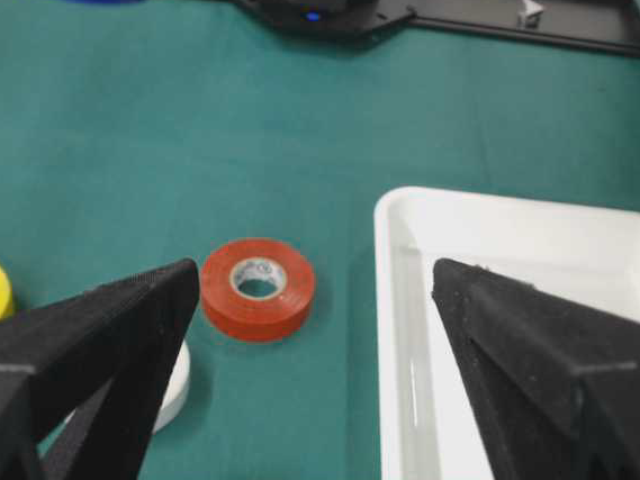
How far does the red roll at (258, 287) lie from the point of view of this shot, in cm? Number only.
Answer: 47.8
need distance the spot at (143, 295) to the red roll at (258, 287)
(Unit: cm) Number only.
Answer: 35.8
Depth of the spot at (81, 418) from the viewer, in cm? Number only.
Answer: 12.4
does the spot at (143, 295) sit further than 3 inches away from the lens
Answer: yep
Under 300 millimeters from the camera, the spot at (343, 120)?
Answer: nope
